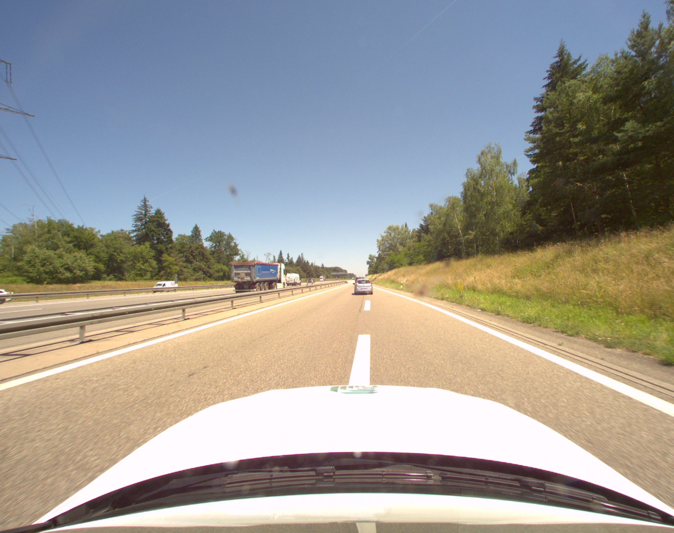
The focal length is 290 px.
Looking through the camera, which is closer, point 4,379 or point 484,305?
point 4,379

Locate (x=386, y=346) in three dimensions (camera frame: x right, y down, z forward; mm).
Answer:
(1126, 1748, 6359)

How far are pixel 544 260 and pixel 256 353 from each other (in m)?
16.2

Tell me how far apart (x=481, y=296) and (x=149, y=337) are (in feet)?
48.4

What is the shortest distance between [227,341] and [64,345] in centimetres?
381

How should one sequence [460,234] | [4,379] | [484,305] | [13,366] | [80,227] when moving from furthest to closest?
1. [80,227]
2. [460,234]
3. [484,305]
4. [13,366]
5. [4,379]

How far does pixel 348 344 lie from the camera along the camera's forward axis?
6681mm

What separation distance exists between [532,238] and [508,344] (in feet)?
94.1

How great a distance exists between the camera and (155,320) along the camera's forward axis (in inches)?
466

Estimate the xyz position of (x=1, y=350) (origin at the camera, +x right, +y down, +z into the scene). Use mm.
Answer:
(-7680, 1911, 6983)

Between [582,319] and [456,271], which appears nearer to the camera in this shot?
[582,319]

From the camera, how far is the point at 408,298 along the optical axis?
20.3 meters

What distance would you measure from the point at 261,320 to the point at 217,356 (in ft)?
16.5

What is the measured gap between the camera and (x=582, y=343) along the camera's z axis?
5.92 meters

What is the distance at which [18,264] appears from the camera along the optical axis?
204 ft

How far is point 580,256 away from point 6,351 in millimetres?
19316

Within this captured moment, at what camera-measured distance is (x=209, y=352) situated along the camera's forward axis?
6.23 meters

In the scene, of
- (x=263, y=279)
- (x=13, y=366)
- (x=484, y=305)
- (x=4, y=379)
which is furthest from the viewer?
(x=263, y=279)

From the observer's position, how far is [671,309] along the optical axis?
645 centimetres

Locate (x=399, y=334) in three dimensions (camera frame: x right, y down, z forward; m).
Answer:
(1.71, 1.82, 7.78)

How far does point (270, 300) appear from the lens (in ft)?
71.3

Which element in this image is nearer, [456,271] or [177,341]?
[177,341]

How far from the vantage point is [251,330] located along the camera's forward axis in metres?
8.90
